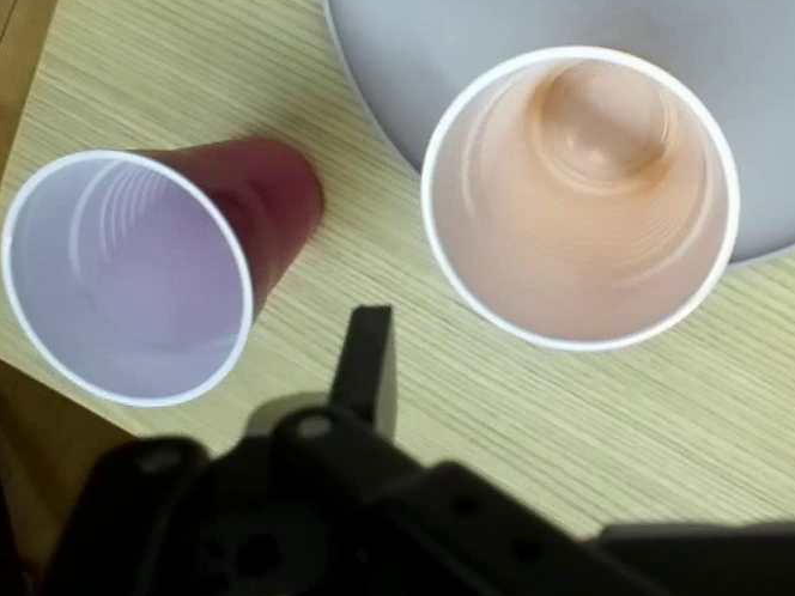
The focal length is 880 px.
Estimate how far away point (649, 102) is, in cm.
35.4
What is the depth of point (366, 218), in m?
0.399
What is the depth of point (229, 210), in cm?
29.1
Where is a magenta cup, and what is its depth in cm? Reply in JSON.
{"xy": [152, 236], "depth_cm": 35.9}
